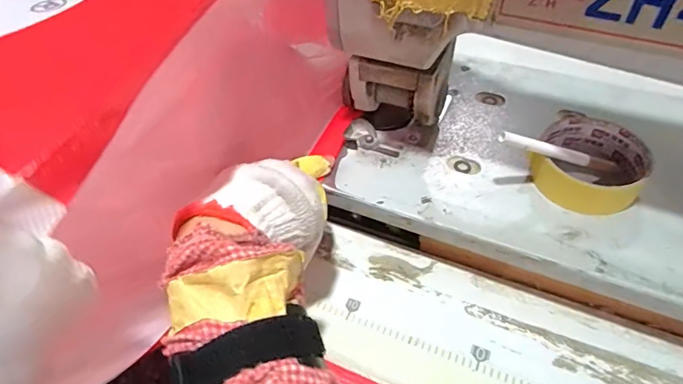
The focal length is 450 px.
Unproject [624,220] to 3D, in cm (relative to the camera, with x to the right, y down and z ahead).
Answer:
(21.1, 2.1, 33.6)

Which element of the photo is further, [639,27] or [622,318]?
[622,318]

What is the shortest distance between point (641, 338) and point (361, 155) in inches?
10.06

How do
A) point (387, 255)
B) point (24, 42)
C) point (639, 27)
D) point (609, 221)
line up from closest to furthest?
point (639, 27) < point (24, 42) < point (609, 221) < point (387, 255)

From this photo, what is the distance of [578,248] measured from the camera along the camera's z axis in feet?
1.06

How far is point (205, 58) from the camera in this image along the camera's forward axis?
15.35 inches

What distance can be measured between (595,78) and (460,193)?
212 millimetres

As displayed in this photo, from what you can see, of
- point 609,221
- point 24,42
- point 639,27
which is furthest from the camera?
point 609,221

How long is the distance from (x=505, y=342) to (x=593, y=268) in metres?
0.08

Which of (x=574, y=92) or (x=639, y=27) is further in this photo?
(x=574, y=92)

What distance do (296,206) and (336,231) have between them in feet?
0.42

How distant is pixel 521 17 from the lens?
10.73 inches

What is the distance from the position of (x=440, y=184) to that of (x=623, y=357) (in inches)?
7.10

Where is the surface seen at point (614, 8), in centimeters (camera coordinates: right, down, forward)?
(15.0, -10.1, 24.7)

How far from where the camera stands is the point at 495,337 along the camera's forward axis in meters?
0.34

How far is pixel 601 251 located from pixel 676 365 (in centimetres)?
9.7

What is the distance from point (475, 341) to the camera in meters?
0.34

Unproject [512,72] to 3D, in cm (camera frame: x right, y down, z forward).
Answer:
(17.6, -12.3, 46.6)

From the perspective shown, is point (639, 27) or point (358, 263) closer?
point (639, 27)

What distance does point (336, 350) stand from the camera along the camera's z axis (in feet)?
1.09

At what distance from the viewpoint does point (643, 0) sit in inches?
9.40

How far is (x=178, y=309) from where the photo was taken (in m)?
0.23

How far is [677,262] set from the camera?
0.31 m
